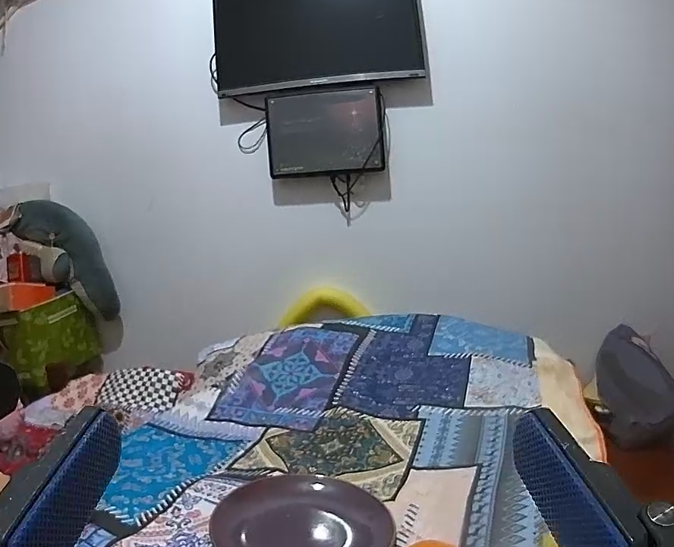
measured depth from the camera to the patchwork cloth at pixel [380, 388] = 0.75 meters
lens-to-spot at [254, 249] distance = 1.70 meters
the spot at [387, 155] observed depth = 1.57 meters
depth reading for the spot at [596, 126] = 1.46 meters
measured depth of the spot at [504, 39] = 1.44 meters
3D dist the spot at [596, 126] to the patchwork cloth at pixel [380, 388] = 1.34 meters
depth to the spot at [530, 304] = 1.62 meters
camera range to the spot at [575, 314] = 1.61 meters
